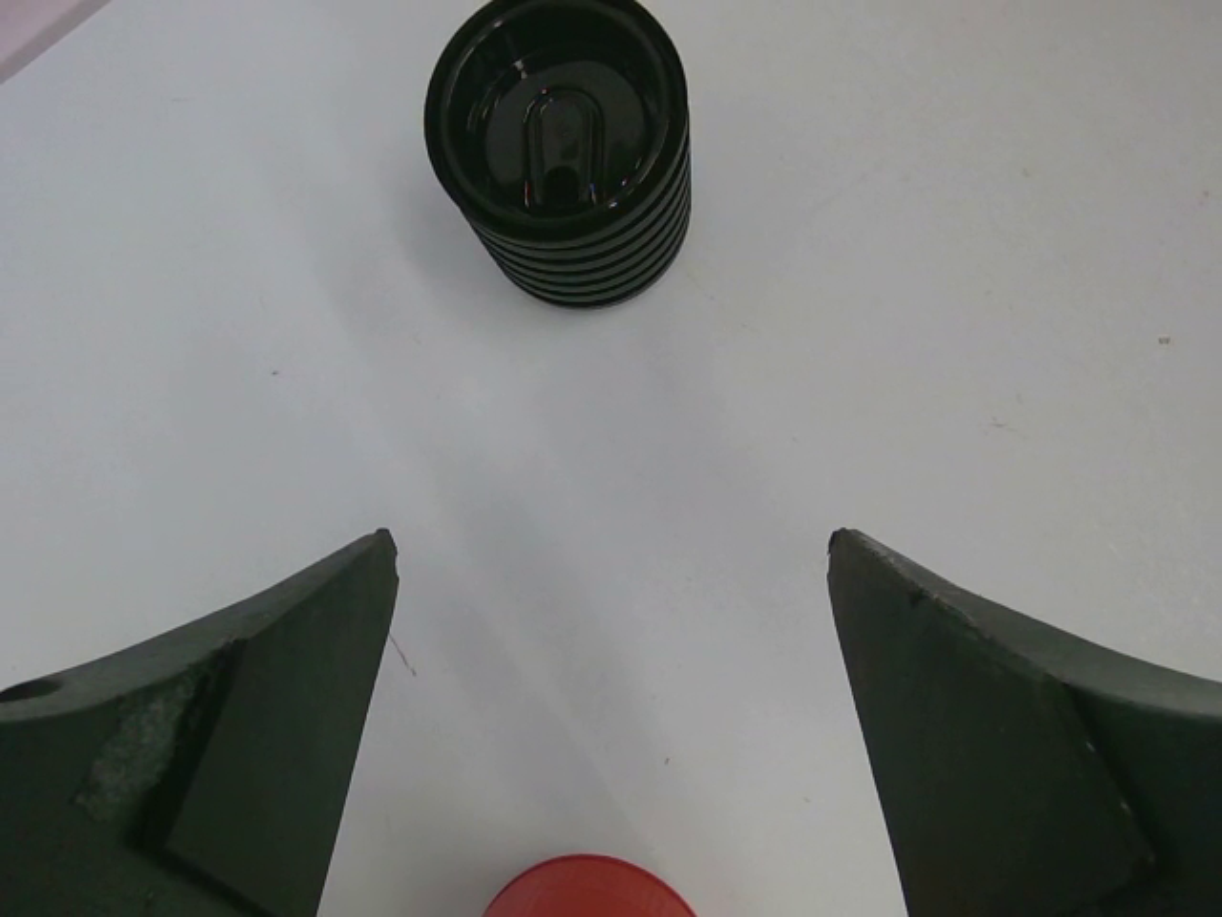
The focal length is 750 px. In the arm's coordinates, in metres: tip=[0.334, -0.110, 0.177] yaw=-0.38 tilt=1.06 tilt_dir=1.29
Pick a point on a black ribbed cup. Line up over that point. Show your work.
Black ribbed cup: at (558, 96)
Spot straight below the gripper: (688, 574)
Gap right in the picture: about -0.035 m
Gap up in the picture: about 0.171 m
Picture right, in the arm's axes = (cos(yaw), sin(yaw)) = (cos(-0.38), sin(-0.38)) = (0.929, -0.371)
Picture up, in the arm's axes = (-sin(yaw), cos(yaw)) = (0.371, 0.929)
Move = gap right * picture right + gap up * picture up = -0.035 * (0.929, -0.371) + 0.171 * (0.371, 0.929) = (0.031, 0.172) m
Goal = tip + move = (0.334, -0.110) + (0.031, 0.172) = (0.365, 0.062) m
Distance to move = sqrt(0.031^2 + 0.172^2) = 0.175 m
Lined up already (within 0.02 m)? 0.175 >= 0.02, so no
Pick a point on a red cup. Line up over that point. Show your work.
Red cup: at (592, 887)
Spot straight below the gripper: (688, 574)
Gap right in the picture: about -0.040 m
Gap up in the picture: about -0.121 m
Picture right, in the arm's axes = (cos(yaw), sin(yaw)) = (cos(-0.38), sin(-0.38)) = (0.929, -0.371)
Picture up, in the arm's axes = (-sin(yaw), cos(yaw)) = (0.371, 0.929)
Move = gap right * picture right + gap up * picture up = -0.040 * (0.929, -0.371) + (-0.121) * (0.371, 0.929) = (-0.082, -0.098) m
Goal = tip + move = (0.334, -0.110) + (-0.082, -0.098) = (0.252, -0.208) m
Distance to move = sqrt((-0.082)^2 + (-0.098)^2) = 0.128 m
Lined up already (within 0.02 m)? 0.128 >= 0.02, so no
